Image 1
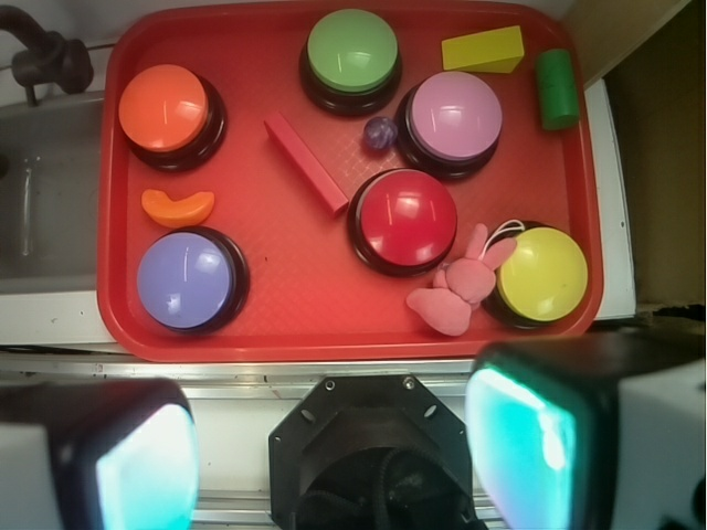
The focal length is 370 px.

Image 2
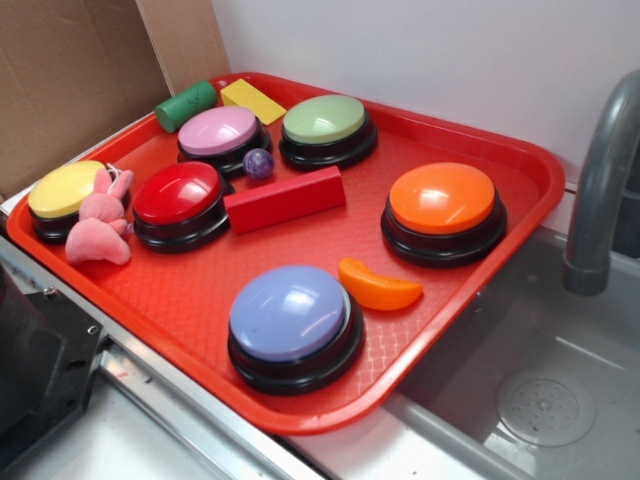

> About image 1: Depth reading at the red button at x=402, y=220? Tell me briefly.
About 26.7 centimetres from the camera.
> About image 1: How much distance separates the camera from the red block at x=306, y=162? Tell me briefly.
The depth is 28.0 centimetres.
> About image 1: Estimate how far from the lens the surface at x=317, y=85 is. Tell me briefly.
I'd say 28.3 centimetres.
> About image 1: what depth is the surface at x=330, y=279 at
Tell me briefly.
Around 29.6 centimetres.
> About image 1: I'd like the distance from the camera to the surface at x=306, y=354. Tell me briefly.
The depth is 28.2 centimetres.
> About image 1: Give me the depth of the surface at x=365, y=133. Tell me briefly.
Maybe 28.4 centimetres.
